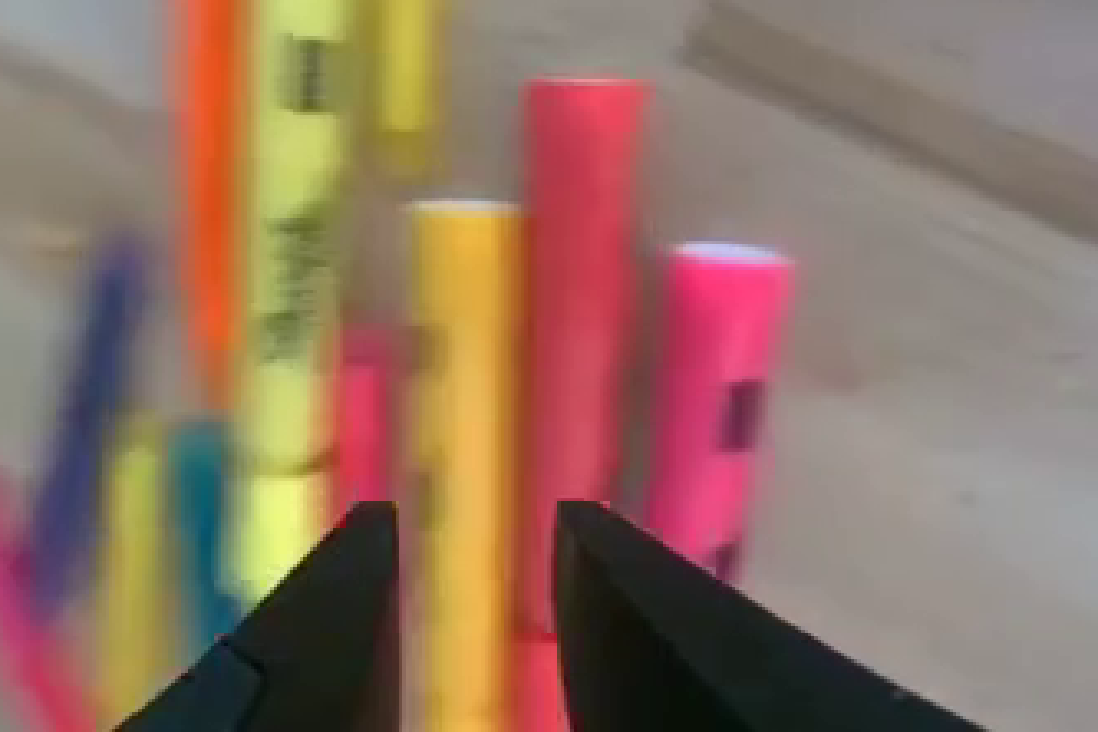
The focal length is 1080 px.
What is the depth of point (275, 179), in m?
0.180
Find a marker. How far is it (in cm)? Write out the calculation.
Position in the image: (479, 450)
Opposite edges: (420, 516), (512, 516)
Span in pixels = 512 - 420 = 92 px
Physical span ≈ 1.6 cm
Depth = focal length * physical span / span in pixels = 1080 * 1.6 / 92 = 18.8 cm
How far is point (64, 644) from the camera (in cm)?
23.7
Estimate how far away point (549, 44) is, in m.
0.176
